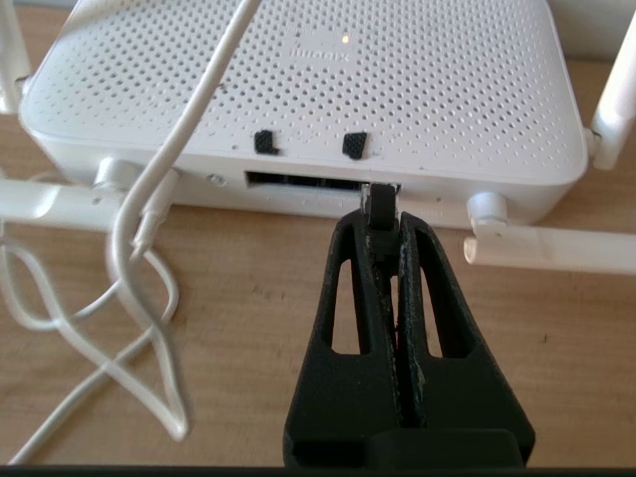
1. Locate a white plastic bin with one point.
Not in view
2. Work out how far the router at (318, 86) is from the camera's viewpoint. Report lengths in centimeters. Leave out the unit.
18.6
